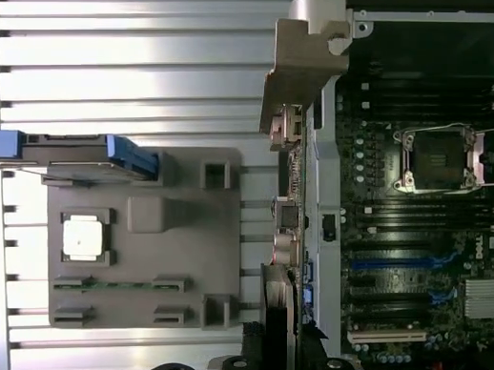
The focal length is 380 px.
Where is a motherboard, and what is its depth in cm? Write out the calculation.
Position in the image: (449, 166)
Edges: (437, 358), (451, 80)
Size in pixels = sqrt((451 - 437)^2 + (358 - 80)^2) = 278 px
True size ≈ 31.5 cm
Depth = focal length * true size / size in pixels = 380 * 31.5 / 278 = 43.1 cm
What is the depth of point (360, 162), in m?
0.42
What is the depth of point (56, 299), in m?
0.43
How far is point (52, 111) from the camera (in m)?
0.43
